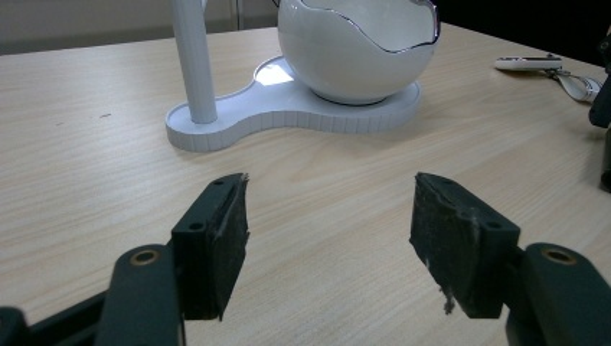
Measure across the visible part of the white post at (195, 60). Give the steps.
Physical span ~ 1.8 cm
Edge pixels: (181, 62), (208, 60)
Span in pixels = sqrt((208 - 181)**2 + (62 - 60)**2) = 27 px
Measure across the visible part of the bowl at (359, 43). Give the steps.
Physical span ~ 11.8 cm
Edge pixels: (283, 52), (433, 52)
Span in pixels = 433 - 283 = 150 px
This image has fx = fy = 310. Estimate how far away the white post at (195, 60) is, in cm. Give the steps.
Distance from the camera = focal length * physical span / span in pixels = 310 * 1.8 / 27 = 20.7 cm
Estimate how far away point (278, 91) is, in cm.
28.8
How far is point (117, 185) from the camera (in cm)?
19.9
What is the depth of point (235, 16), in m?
1.599
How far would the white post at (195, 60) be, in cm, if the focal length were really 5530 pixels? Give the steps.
Distance from the camera = focal length * physical span / span in pixels = 5530 * 1.8 / 27 = 368.7 cm
